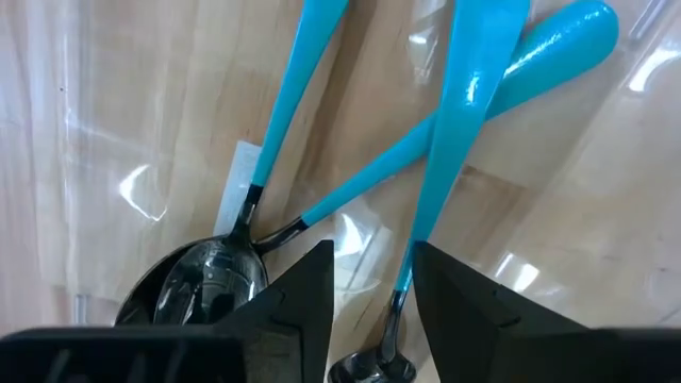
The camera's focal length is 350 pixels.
<question>How close are the fingertips to the teal-blue handle at x=305, y=47, distance-wise?
A. 0.064 metres B. 0.131 metres</question>
<answer>A</answer>
<question>distance gripper fingertips→the spoon at x=487, y=22?
A. 0.070 metres B. 0.034 metres</question>
<answer>A</answer>
